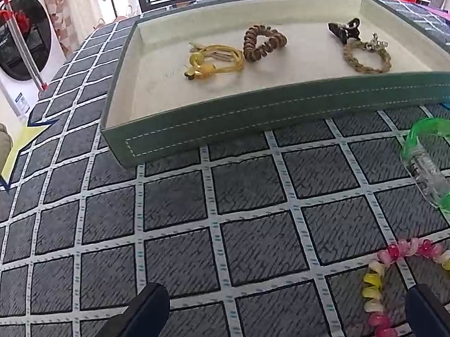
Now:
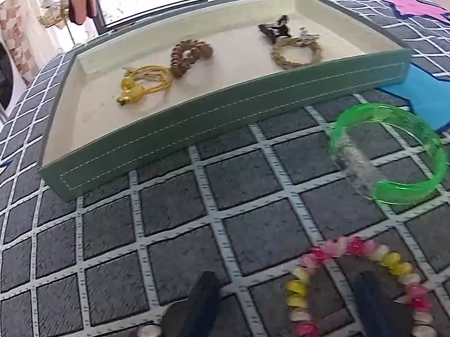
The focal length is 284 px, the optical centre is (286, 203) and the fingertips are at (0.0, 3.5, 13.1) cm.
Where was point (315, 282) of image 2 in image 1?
[388, 277]
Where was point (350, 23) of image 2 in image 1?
[415, 35]
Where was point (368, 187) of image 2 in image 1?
[434, 195]
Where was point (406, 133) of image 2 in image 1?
out of view
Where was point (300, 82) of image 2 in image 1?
[375, 87]
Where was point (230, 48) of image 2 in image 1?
[300, 41]
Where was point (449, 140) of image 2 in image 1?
out of view
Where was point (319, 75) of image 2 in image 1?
[392, 83]
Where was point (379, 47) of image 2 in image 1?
[445, 65]
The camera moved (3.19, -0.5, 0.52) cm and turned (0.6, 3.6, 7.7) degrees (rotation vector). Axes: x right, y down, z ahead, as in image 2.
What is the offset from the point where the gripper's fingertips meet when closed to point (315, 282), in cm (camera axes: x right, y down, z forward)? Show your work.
In image 1: (388, 277)
Lens distortion: too large to triangulate
Estimated depth: about 12.5 cm
Right of the camera = (x - centre x) * depth / focal length = (315 - 286) * 12.5 / 284 = 1.3 cm
Down from the camera = (y - centre y) * depth / focal length = (282 - 203) * 12.5 / 284 = 3.5 cm
From the fingertips = (right, down, depth) - fingertips = (1.3, 3.5, 12.5) - (0.0, 3.5, 13.1) = (1.3, 0.0, -0.6) cm
Would closing now pinch that exact spot? yes
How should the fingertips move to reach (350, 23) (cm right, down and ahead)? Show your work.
In image 1: (415, 35)
Lens distortion: too large to triangulate
Estimated depth: about 24.6 cm
Right of the camera: about 6.6 cm
Down from the camera: about -18.7 cm
From the fingertips = (right, down, depth) - fingertips = (6.6, -18.7, 24.6) - (0.0, 3.5, 13.1) = (6.6, -22.2, 11.5) cm
Would closing now pinch that exact spot? no
